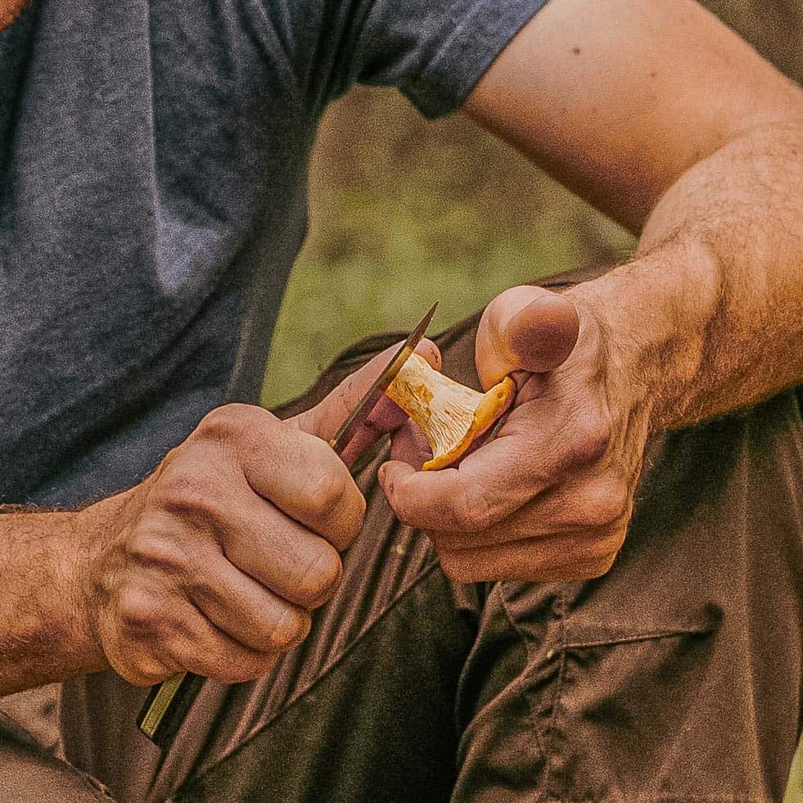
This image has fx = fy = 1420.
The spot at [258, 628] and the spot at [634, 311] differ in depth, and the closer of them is the spot at [258, 628].
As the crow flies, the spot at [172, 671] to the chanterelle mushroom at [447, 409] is 12.8 cm.
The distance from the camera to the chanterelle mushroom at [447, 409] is 48.3 cm.
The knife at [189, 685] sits 48.7 cm from the camera.
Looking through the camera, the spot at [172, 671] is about 47.7 cm away.
